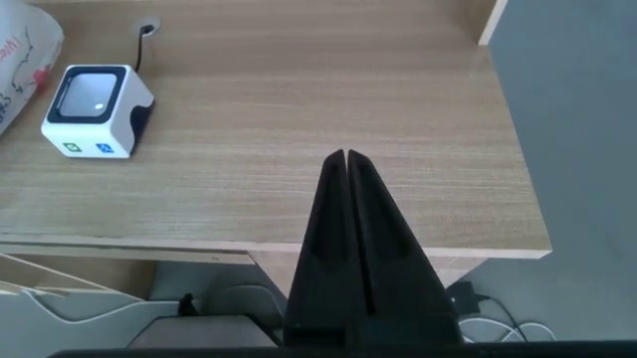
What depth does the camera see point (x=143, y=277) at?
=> Roughly 1031 millimetres from the viewpoint.
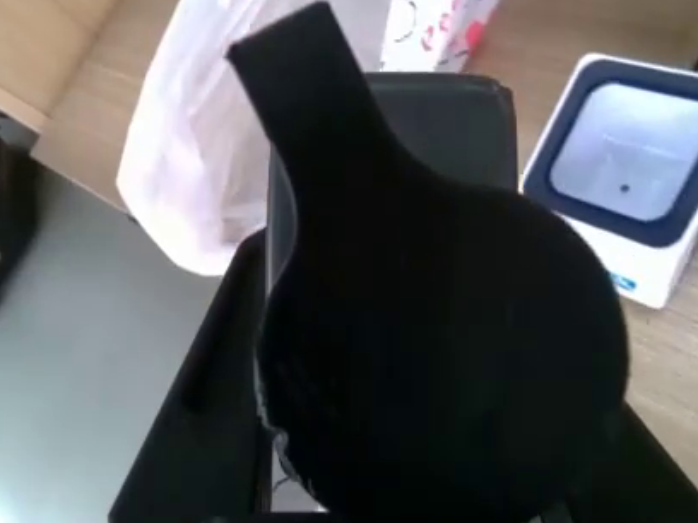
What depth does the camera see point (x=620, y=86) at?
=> Roughly 321 millimetres from the viewpoint.
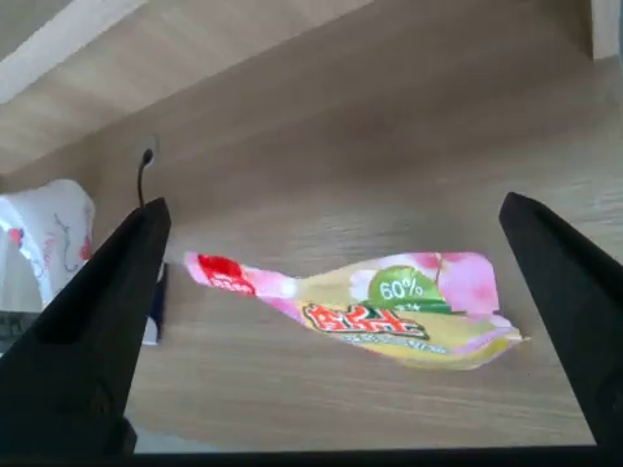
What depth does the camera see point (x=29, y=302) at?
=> Roughly 721 millimetres from the viewpoint.
